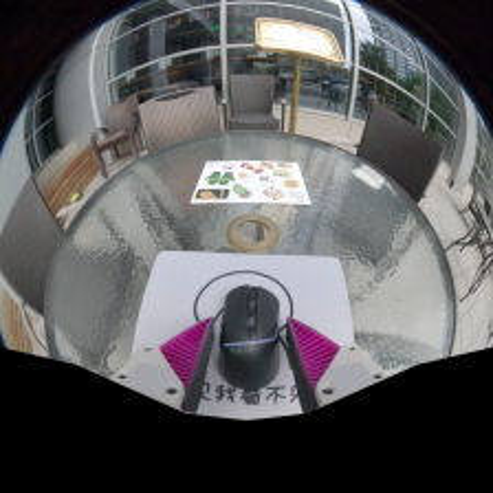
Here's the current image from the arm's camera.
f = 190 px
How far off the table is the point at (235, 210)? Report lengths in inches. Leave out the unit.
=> 0.0
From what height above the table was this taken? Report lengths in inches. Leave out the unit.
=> 8.7
